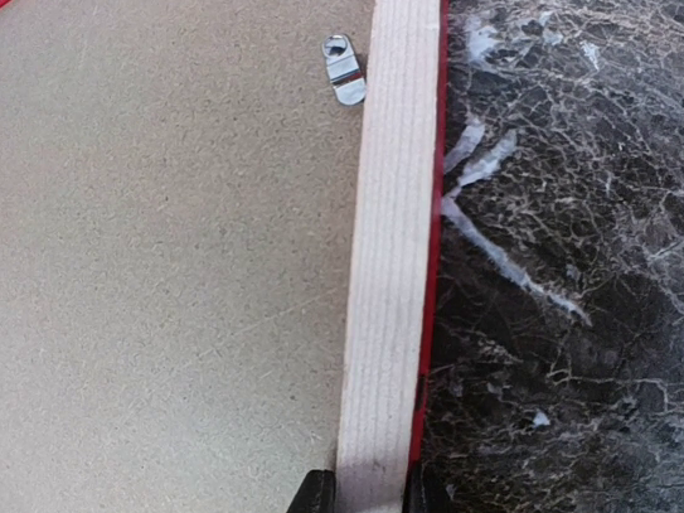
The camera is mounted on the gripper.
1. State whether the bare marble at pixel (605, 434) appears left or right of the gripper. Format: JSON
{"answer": "right"}
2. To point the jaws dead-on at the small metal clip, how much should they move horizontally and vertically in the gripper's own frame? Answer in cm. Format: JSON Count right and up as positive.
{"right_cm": -0.6, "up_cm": 8.8}
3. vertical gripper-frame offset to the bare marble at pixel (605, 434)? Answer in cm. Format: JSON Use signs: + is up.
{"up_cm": 1.1}
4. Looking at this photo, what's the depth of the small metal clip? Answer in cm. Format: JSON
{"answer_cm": 10.1}
